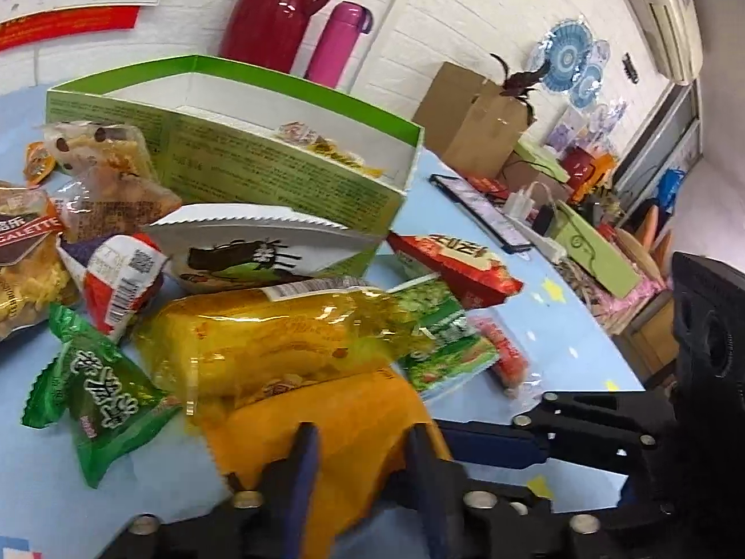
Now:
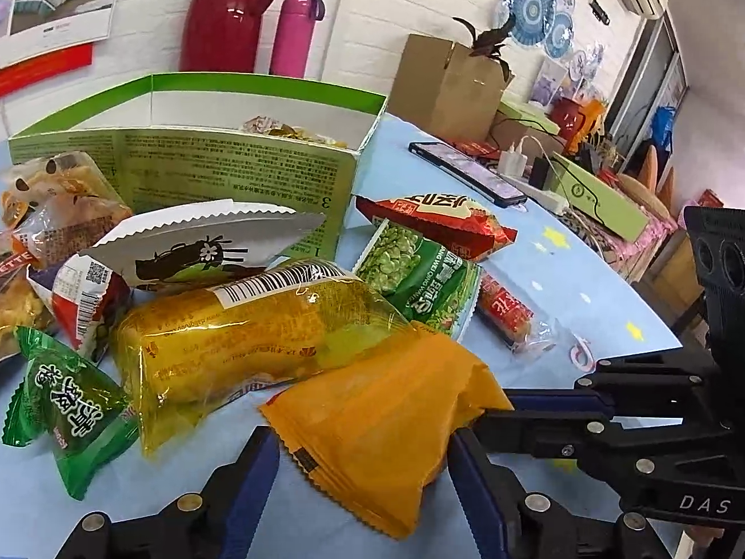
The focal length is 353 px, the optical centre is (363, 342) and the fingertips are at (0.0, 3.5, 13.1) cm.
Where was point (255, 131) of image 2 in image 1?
[295, 140]
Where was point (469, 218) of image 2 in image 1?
[487, 271]
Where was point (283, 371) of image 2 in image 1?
[311, 373]
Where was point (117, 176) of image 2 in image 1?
[158, 158]
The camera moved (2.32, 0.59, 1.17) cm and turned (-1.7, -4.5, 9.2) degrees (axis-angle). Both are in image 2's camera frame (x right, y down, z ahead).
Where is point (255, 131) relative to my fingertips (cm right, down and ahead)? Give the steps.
Match in image 1: (295, 140)
Lens distortion: too large to triangulate
Depth: about 25.7 cm
Right of the camera: about -9.5 cm
Down from the camera: about -18.3 cm
Offset = (right, down, depth) - fingertips = (-9.5, -18.3, 25.7) - (0.0, 3.5, 13.1) = (-9.5, -21.8, 12.6) cm
Would closing now pinch that exact spot? no
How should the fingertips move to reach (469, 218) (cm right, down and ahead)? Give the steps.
Match in image 1: (487, 271)
Lens distortion: small
With the camera's turn undone = (487, 271) rotated by (1.7, 4.5, -9.2) degrees = (506, 236)
Parallax in x = 506 - 469 = 37 px
Pixels from centre = 506 - 363 = 143 px
Depth = (focal length * move right - pixels from centre * move ahead) / parallax = (353 * 2.32 - 143 * 1.17) / 37 = (818.96 - 167.31) / 37 = 651.65 / 37 = 17.6 cm
Right of the camera: about 5.7 cm
Down from the camera: about -6.7 cm
Offset = (right, down, depth) - fingertips = (5.7, -6.7, 17.6) - (0.0, 3.5, 13.1) = (5.7, -10.2, 4.5) cm
Would closing now pinch that exact spot? no
